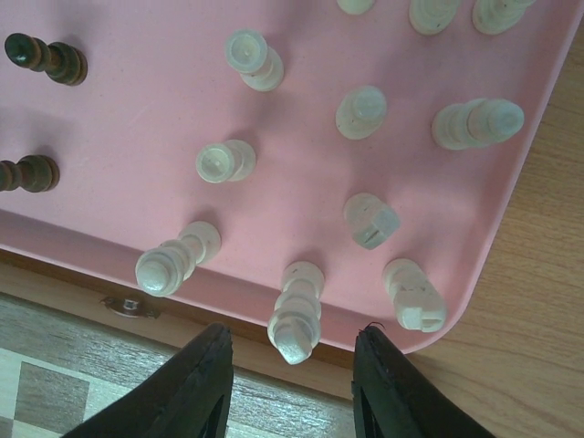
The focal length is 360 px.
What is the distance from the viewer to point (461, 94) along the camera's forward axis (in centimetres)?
13.4

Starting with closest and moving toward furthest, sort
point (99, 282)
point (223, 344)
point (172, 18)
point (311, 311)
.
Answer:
1. point (223, 344)
2. point (311, 311)
3. point (172, 18)
4. point (99, 282)

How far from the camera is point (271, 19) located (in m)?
0.135

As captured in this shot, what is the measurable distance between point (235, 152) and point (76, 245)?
0.089 meters

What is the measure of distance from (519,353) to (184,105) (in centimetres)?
17.8

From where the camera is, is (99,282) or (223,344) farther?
(99,282)

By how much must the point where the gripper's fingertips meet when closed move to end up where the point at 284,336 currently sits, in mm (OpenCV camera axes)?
(-3, 0, 9)

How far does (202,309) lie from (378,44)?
5.25 inches

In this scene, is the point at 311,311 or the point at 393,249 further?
the point at 393,249

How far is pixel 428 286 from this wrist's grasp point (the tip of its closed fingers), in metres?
0.057

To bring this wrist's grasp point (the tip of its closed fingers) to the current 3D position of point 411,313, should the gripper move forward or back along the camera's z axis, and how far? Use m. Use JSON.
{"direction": "forward", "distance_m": 0.020}

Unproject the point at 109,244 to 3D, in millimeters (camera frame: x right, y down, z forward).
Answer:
(-81, 11, 158)

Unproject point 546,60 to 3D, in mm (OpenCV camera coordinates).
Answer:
(89, -55, 124)

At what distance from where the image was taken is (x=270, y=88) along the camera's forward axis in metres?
0.137

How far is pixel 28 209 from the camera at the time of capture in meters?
0.158

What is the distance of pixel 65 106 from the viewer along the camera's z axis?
0.147 metres

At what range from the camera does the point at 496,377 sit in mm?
158

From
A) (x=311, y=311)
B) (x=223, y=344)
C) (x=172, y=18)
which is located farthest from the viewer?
(x=172, y=18)

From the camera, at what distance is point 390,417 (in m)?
0.061

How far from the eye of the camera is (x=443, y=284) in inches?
5.79

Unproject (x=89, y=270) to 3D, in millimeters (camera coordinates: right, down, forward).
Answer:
(-85, 22, 149)

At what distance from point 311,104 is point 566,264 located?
4.84 inches

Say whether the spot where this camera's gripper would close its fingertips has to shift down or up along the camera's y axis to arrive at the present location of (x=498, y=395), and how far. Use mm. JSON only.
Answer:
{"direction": "down", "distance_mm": 46}

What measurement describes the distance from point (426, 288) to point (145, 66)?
137 millimetres

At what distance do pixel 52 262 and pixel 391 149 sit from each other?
5.82 inches

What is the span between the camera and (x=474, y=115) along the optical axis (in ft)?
0.347
